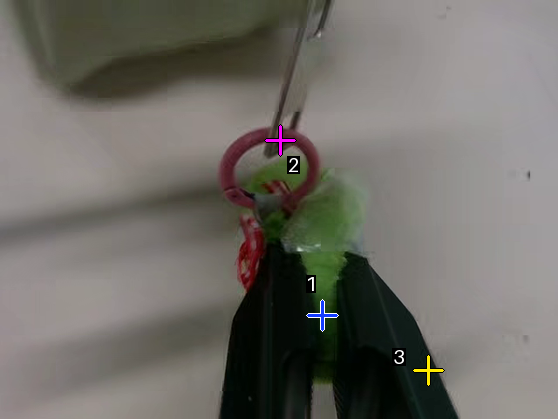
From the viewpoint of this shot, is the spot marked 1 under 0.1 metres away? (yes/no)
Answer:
Yes.
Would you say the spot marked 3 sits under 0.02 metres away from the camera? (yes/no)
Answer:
No.
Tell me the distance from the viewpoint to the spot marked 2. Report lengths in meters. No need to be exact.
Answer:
0.10
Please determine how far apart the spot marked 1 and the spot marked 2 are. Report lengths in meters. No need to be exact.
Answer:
0.05
